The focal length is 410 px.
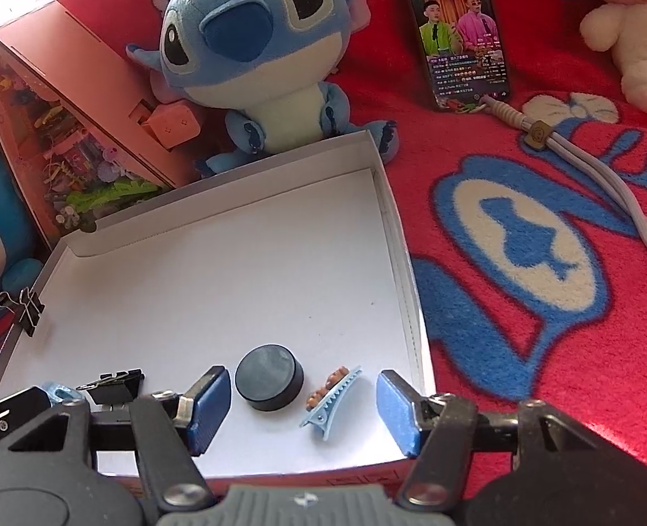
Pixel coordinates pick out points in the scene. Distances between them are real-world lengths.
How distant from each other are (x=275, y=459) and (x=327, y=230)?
0.148 metres

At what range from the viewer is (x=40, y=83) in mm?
237

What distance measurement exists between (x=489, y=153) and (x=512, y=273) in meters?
0.118

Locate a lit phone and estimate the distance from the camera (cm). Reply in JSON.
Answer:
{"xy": [466, 21], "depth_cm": 30.7}

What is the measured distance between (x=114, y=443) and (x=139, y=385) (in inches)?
6.49

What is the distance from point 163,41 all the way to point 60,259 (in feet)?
0.709

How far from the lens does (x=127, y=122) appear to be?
0.983 feet

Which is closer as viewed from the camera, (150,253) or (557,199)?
(557,199)

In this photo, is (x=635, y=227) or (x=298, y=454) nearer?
(x=298, y=454)

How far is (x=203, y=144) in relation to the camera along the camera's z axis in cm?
33.0

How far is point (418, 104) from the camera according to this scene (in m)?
0.355

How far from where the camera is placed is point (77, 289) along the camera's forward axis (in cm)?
31.7

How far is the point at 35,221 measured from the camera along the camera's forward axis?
0.331 meters

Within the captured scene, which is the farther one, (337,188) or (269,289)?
(337,188)

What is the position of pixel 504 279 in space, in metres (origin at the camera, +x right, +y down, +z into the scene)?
(0.095, 0.008, 0.203)

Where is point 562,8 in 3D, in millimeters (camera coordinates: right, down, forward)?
(233, -246, 295)

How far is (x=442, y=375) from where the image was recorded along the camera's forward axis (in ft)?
0.597

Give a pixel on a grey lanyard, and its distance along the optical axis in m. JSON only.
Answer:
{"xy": [634, 211], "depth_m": 0.188}

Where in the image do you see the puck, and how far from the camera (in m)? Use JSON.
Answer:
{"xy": [268, 378], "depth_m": 0.194}

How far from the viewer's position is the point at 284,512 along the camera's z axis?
52 mm
